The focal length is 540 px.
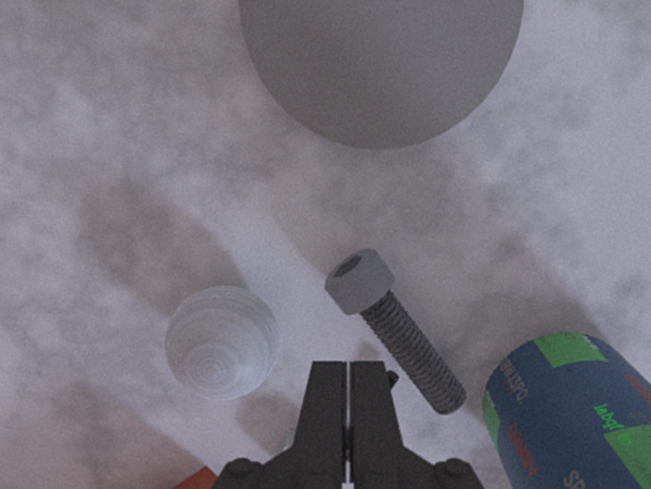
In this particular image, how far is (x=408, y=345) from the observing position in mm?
208

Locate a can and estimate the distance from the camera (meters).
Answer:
(603, 449), 0.158 meters

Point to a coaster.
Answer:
(380,42)

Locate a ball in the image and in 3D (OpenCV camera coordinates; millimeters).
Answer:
[222,343], at (-35, 34, 186)

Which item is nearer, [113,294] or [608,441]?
[608,441]

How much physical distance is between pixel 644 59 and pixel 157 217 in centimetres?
19.2

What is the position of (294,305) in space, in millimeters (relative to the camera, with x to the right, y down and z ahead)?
(-13, 25, 225)

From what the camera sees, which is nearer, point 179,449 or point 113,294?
point 113,294

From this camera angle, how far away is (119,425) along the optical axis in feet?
0.80

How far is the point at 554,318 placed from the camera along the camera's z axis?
225 mm

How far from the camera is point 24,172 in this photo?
210 millimetres

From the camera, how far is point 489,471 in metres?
0.25

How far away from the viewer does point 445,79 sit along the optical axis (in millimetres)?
193

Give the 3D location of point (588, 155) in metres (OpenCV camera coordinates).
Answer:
(0.101, -0.034, 0.204)

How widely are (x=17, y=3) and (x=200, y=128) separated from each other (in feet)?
0.24

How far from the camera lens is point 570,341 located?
0.21 meters

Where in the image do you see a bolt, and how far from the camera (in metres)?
(393, 327), 0.206 metres

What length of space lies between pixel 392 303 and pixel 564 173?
0.08 metres

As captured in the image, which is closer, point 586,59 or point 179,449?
point 586,59

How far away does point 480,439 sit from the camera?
9.60 inches

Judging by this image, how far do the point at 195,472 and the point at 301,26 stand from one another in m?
0.20
